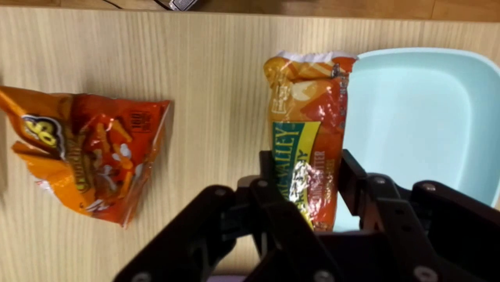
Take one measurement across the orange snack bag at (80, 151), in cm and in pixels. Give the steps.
True size ≈ 8.7 cm
Endpoints: (75, 211), (85, 94)
Size in the image = √((85 - 75)² + (211 - 94)²) = 117 px
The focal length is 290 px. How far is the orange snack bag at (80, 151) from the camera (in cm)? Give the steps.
Distance from the camera = focal length · true size / size in the image = 290 · 8.7 / 117 = 21.6 cm
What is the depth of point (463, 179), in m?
0.283
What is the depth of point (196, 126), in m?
0.260
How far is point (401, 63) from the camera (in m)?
0.253
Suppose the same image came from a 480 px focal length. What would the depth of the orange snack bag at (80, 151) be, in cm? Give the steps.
Distance from the camera = focal length · true size / size in the image = 480 · 8.7 / 117 = 35.7 cm
